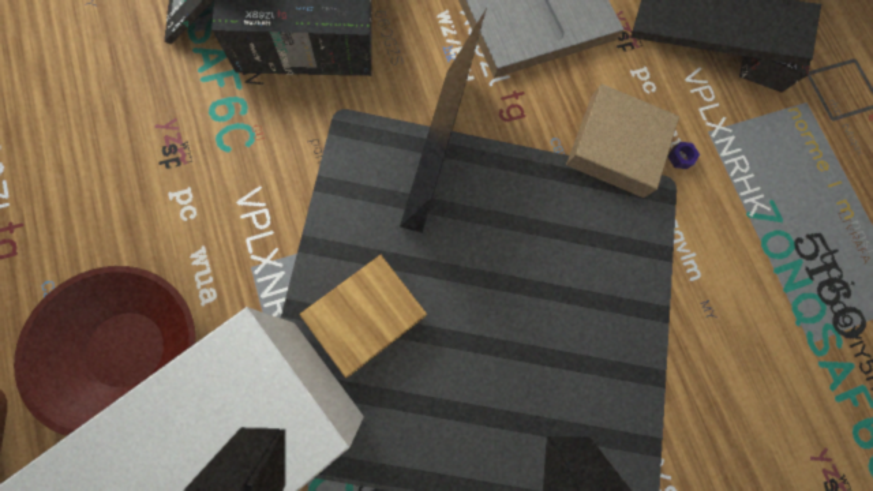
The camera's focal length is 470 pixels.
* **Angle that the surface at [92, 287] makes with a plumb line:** 48 degrees
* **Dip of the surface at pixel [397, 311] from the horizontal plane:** 0 degrees
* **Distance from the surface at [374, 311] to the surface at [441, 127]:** 13.4 centimetres
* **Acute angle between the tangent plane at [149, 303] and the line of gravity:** 52 degrees
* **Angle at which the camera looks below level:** 76 degrees
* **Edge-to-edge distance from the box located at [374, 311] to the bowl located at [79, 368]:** 6.5 centimetres
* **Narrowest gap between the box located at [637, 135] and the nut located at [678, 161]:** 0.9 centimetres
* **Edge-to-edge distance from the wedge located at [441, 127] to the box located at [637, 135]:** 9.6 centimetres
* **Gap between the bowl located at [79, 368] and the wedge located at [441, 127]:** 15.2 centimetres
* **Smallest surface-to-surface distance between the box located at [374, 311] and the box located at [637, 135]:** 16.5 centimetres
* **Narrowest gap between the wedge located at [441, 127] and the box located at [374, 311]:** 3.0 centimetres
